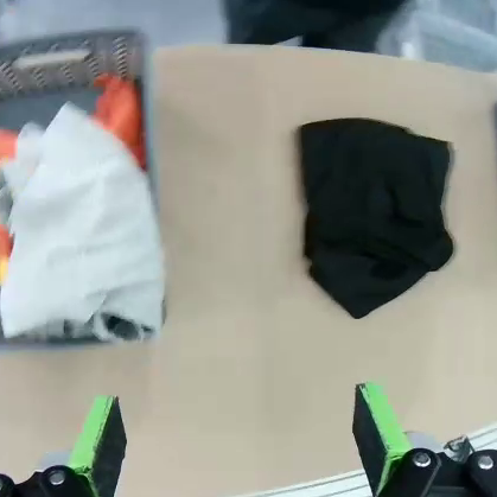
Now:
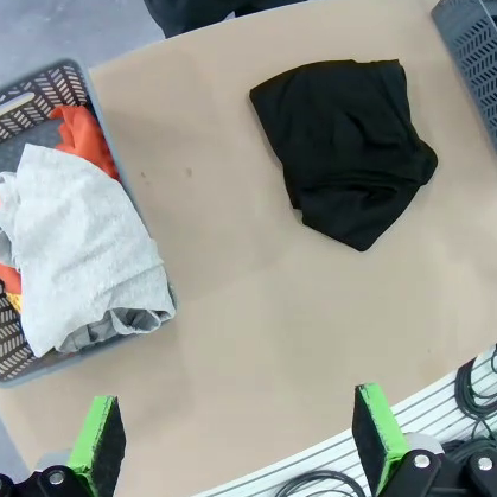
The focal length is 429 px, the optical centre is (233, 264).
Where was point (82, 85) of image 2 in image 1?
[139, 62]
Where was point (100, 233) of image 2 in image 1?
[113, 227]
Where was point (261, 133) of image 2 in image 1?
[296, 171]
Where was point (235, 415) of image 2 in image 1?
[182, 441]
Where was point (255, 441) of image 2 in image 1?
[194, 472]
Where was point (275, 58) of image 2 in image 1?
[333, 101]
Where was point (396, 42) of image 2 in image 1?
[452, 124]
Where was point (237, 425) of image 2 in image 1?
[182, 451]
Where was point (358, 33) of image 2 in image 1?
[420, 103]
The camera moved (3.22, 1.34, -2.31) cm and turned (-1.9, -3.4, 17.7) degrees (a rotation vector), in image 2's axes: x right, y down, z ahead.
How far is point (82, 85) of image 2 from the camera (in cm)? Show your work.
Same point in image 1: (139, 62)
Lens distortion: too large to triangulate
Depth by eye ≈ 45.0 cm
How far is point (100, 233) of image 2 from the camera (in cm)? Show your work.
Same point in image 1: (113, 227)
Lens distortion: too large to triangulate
Depth by eye ≈ 34.8 cm
